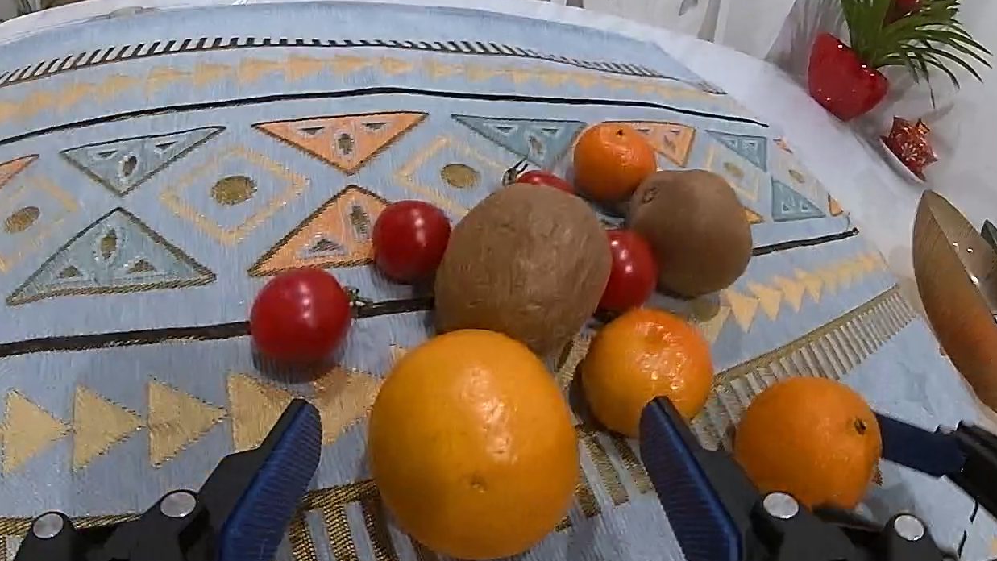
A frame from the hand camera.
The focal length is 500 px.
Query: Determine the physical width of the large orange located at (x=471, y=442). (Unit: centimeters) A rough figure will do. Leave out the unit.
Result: 5
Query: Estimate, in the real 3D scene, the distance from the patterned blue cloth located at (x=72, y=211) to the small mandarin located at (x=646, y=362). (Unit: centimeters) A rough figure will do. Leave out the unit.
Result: 22
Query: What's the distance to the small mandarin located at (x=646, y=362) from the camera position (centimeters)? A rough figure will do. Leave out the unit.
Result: 14
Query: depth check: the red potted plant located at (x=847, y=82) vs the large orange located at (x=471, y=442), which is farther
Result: red potted plant
